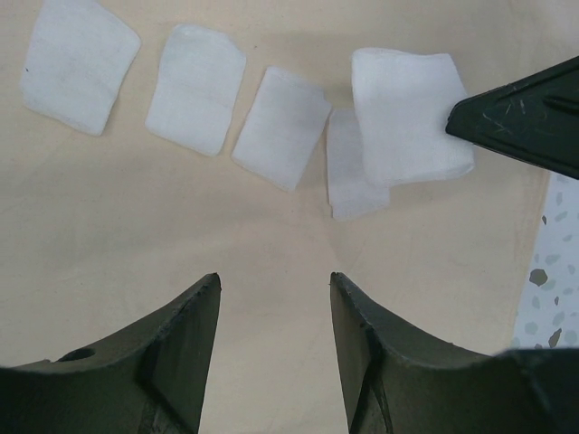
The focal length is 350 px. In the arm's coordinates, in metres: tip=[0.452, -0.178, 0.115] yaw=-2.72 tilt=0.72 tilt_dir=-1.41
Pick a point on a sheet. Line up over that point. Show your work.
Sheet: at (115, 219)
Spot straight below the gripper: (250, 235)
Error right in the image ≈ -0.084 m
Error up in the image ≈ 0.013 m
Image right, in the arm's axes = (cos(yaw), sin(yaw)) = (cos(-2.72), sin(-2.72)) = (-0.912, -0.409)
Image up, in the arm's axes = (-sin(yaw), cos(yaw)) = (0.409, -0.912)
Move = error right × image right + error up × image up = -0.084 × (-0.912, -0.409) + 0.013 × (0.409, -0.912) = (0.082, 0.022) m
New position = tip + move = (0.452, -0.178) + (0.082, 0.022) = (0.534, -0.156) m
Length of the move = √(0.082² + 0.022²) = 0.085 m
Lined up before moving (within 0.02 m)? 0.085 ≥ 0.02, so no
